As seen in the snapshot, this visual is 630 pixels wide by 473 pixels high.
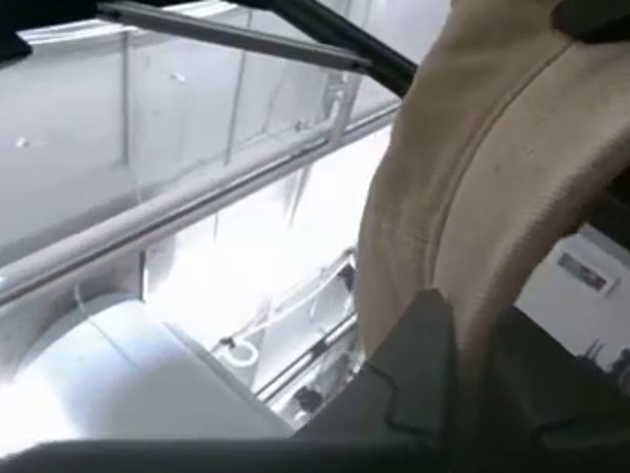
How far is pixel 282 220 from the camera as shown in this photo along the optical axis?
4.036 m

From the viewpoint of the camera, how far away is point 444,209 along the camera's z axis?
11.0 cm

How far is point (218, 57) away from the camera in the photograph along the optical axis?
112.05 inches

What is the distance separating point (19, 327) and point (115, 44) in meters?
1.311

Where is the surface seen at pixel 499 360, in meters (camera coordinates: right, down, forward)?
(0.024, 0.016, 0.075)

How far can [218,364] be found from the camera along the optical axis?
10.127ft

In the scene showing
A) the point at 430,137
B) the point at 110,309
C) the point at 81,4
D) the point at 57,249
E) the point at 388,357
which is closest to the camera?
the point at 388,357

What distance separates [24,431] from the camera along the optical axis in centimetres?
283.7

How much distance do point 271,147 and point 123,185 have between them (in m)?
0.894

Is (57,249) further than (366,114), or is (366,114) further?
(366,114)

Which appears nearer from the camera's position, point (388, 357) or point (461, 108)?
point (388, 357)

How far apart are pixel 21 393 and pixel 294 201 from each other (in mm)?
1877

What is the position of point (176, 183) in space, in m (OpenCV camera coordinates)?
(-0.684, -0.271, 3.113)

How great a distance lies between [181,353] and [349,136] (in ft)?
5.426

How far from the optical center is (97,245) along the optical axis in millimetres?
2807

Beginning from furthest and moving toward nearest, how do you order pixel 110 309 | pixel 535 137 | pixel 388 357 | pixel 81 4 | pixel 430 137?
1. pixel 110 309
2. pixel 81 4
3. pixel 430 137
4. pixel 535 137
5. pixel 388 357

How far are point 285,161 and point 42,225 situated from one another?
1.300 m

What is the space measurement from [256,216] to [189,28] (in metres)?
3.146

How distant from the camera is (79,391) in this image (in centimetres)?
279.8

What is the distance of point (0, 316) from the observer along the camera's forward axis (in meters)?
2.524

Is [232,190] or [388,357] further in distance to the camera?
[232,190]

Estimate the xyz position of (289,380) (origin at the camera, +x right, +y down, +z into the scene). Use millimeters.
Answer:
(-179, 1129, 4763)

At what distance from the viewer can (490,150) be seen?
105 mm
